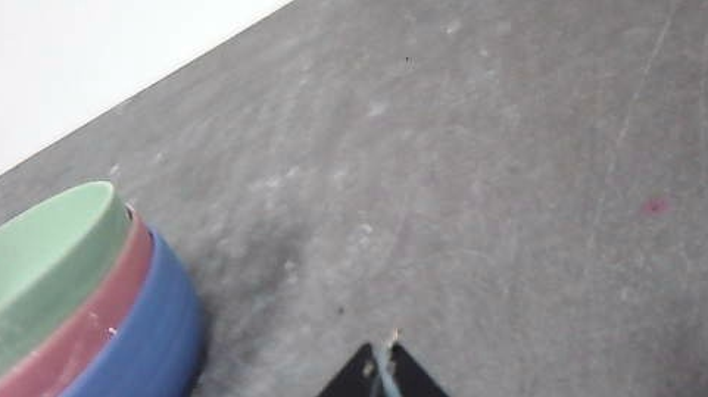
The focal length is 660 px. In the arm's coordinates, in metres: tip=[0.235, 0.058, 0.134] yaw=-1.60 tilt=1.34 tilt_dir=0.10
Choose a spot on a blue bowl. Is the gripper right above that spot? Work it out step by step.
Blue bowl: pixel (125, 396)
Spot straight below the gripper: below the image
Error right in the image ≈ -0.177 m
Error up in the image ≈ 0.115 m
Image right, in the arm's axes = (cos(yaw), sin(yaw)) = (cos(-1.60), sin(-1.60)) = (-0.029, -1.000)
Image up, in the arm's axes = (-sin(yaw), cos(yaw)) = (1.000, -0.029)
Move = error right × image right + error up × image up = -0.177 × (-0.029, -1.000) + 0.115 × (1.000, -0.029) = (0.120, 0.174) m
Goal = tip + move = (0.235, 0.058) + (0.120, 0.174) = (0.355, 0.232) m
Distance to move = √(0.120² + 0.174²) = 0.211 m
Lined up (within 0.02 m)? 0.211 ≥ 0.02, so no
